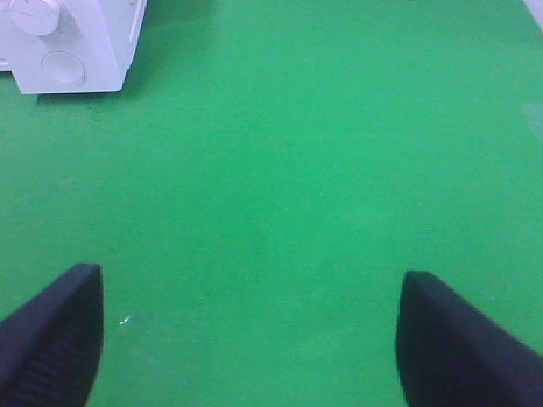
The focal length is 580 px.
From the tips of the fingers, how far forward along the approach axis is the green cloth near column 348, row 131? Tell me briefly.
Still 0.367 m.
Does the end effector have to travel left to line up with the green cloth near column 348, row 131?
no
